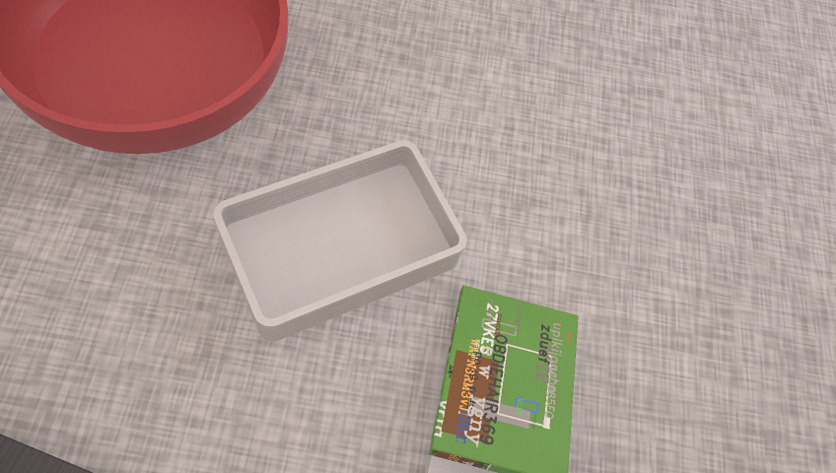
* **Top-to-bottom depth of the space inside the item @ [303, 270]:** 0.018 metres
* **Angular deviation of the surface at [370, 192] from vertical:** 90°
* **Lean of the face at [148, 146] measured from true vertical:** 12°
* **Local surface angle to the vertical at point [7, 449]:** 90°
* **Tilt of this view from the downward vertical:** 27°
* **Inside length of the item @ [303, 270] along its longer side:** 0.097 metres
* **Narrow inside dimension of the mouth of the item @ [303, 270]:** 0.059 metres
